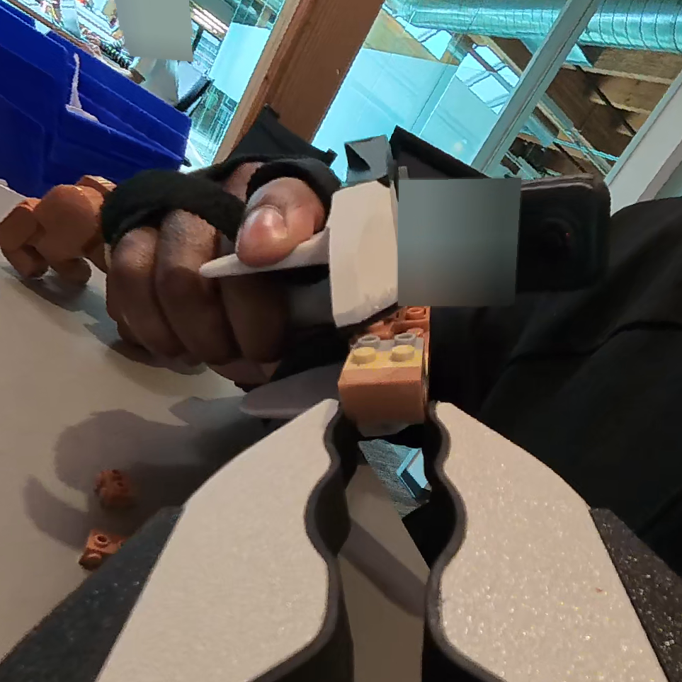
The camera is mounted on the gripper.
- What distance is the point at (299,561) from the camera at? Give it in centimetres.
= 7.8
- Work out how far the small brick assembly at (382,367) is from the camera's viewpoint. Give it in centimetres.
= 11.7
- With the point at (21,601) as zero, what's the depth of the point at (171,335)? Give it in centimetres.
= 5.6
- Find out if the point at (418,363) is farther than 20 cm from the camera
(yes/no)
= no
- how far away is the point at (54,231) from the small brick assembly at (382,367)
Give it in centimetres.
= 31.4
- Which one is more distant from the lens: the point at (54,231) or the point at (239,331)?
= point at (54,231)
- The point at (171,335) to the point at (519,496), how far? Give it in centimetres.
= 16.9
